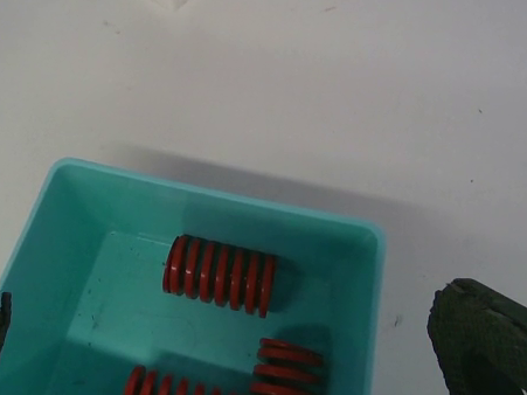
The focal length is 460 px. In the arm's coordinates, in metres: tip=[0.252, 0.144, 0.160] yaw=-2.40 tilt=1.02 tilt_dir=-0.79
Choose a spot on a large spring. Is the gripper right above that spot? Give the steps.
Large spring: at (285, 388)
Spot straight below the gripper: (236, 372)
Error right in the picture ≈ 0.021 m
Error up in the picture ≈ -0.010 m
Picture right, in the arm's axes = (cos(yaw), sin(yaw)) = (cos(-2.40), sin(-2.40)) = (-0.737, -0.675)
Picture up, in the arm's axes = (-sin(yaw), cos(yaw)) = (0.675, -0.737)
Move = error right * picture right + error up * picture up = 0.021 * (-0.737, -0.675) + (-0.010) * (0.675, -0.737) = (-0.022, -0.007) m
New position = tip + move = (0.252, 0.144) + (-0.022, -0.007) = (0.230, 0.137) m
Length of the move = sqrt((-0.022)^2 + (-0.007)^2) = 0.023 m
Lined up (within 0.02 m)? 0.023 >= 0.02, so no
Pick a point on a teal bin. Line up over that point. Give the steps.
Teal bin: at (94, 314)
Spot straight below the gripper: (236, 372)
Error right in the picture ≈ -0.073 m
Error up in the picture ≈ 0.028 m
Picture right, in the arm's axes = (cos(yaw), sin(yaw)) = (cos(-2.40), sin(-2.40)) = (-0.737, -0.675)
Picture up, in the arm's axes = (-sin(yaw), cos(yaw)) = (0.675, -0.737)
Move = error right * picture right + error up * picture up = -0.073 * (-0.737, -0.675) + 0.028 * (0.675, -0.737) = (0.073, 0.029) m
New position = tip + move = (0.252, 0.144) + (0.073, 0.029) = (0.325, 0.173) m
Length of the move = sqrt(0.073^2 + 0.029^2) = 0.079 m
Already lined up (within 0.02 m)? 0.079 >= 0.02, so no
